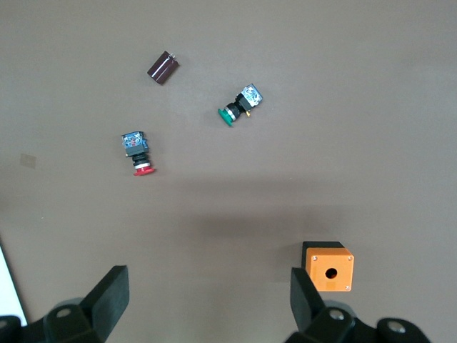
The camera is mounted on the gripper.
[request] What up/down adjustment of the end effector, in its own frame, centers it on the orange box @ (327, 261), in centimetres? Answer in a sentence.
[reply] The TCP, moving up or down in gripper coordinates to center on the orange box @ (327, 261), needs to go 14.1 cm down.
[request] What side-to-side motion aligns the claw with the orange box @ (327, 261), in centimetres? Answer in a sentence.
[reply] The TCP must translate sideways to align with the orange box @ (327, 261), by 19.1 cm to the right.
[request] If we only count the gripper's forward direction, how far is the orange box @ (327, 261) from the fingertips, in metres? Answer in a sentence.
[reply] In the pointing direction, the distance still to close between the jaws and the orange box @ (327, 261) is 0.324 m.
